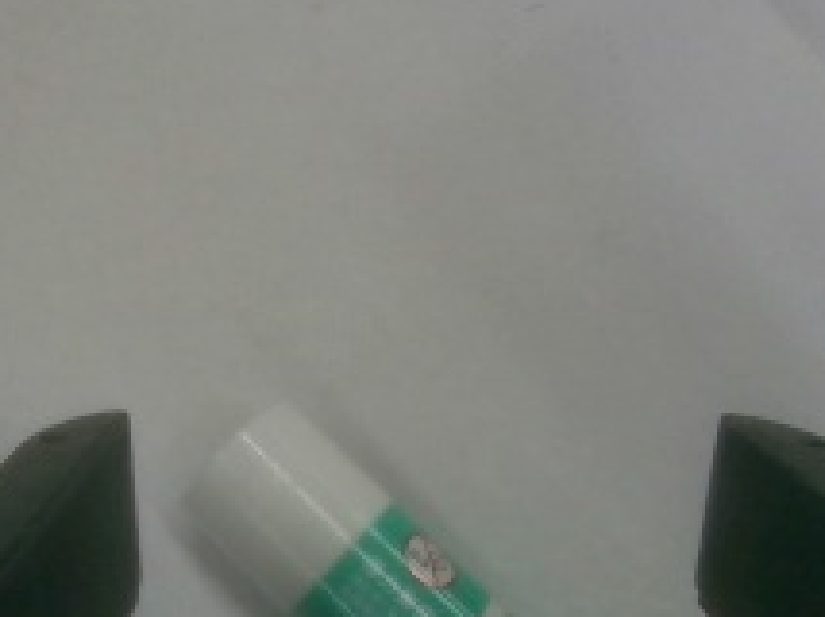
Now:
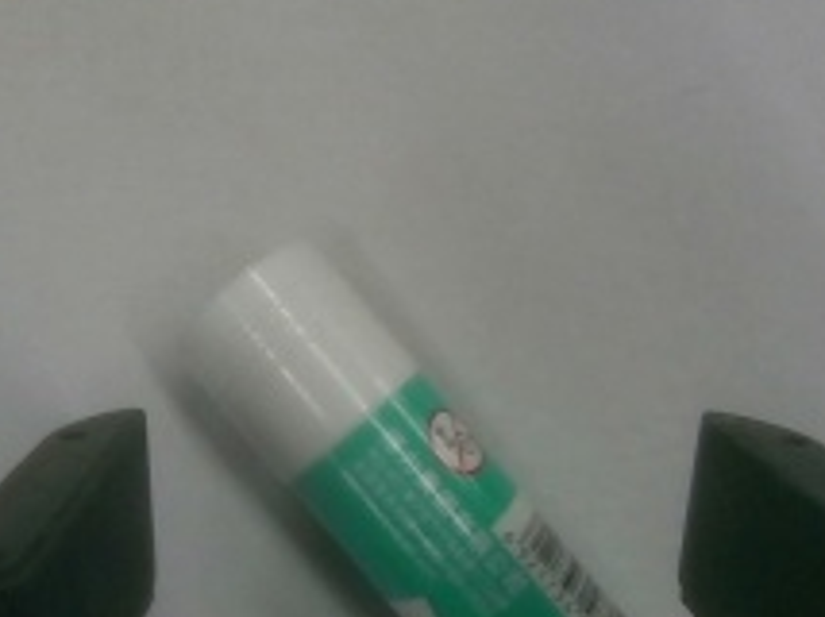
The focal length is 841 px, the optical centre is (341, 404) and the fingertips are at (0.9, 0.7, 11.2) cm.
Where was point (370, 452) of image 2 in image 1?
[356, 577]
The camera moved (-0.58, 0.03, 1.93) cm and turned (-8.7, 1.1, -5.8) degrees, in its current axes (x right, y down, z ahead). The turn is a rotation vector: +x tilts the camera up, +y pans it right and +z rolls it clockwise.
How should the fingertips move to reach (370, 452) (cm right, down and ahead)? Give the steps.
In image 1: (356, 577)
Lens distortion: small
Without the rotation = (356, 577) rotated by (8.7, -1.1, 5.8) degrees = (329, 447)
Disparity in x = 329 − 370 = -41 px
Pixels from centre = 329 − 341 = -12 px
Depth = (focal length × move right − pixels from centre × move ahead) ÷ disparity = (841 × (-0.58) − (-12) × 1.93) ÷ (-41) = (-487.78 − (-23.16)) ÷ (-41) = -464.62 ÷ (-41) = 11.3 cm
Right of the camera = (x − centre x) × depth ÷ focal length = (370 − 341) × 11.3 ÷ 841 = 0.4 cm
Down from the camera = (y − centre y) × depth ÷ focal length = (452 − 404) × 11.3 ÷ 841 = 0.6 cm
From the fingertips = (right, down, depth) − fingertips = (0.4, 0.6, 11.3) − (0.9, 0.7, 11.2) = (-0.5, -0.1, 0.1) cm
Between the fingers? yes
